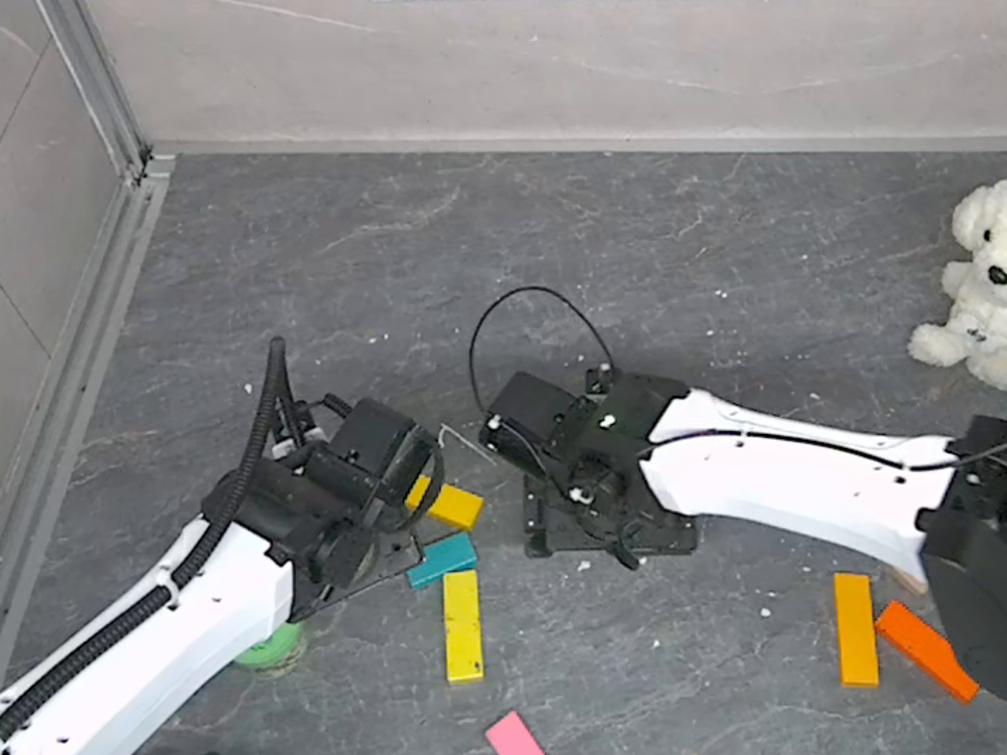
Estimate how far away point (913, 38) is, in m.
1.152
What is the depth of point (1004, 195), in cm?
93.0
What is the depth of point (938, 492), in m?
0.515
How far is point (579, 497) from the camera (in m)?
0.640
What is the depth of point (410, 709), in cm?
83.5
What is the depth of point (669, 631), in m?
0.876
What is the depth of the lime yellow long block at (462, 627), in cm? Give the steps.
Opposite edges: (462, 569), (462, 685)
Actual size ~ 9.3 cm
Size in the image = 685 - 569 = 116 px
Focal length ~ 1030 px
Depth = focal length * actual size / size in the image = 1030 * 9.3 / 116 = 82.6 cm
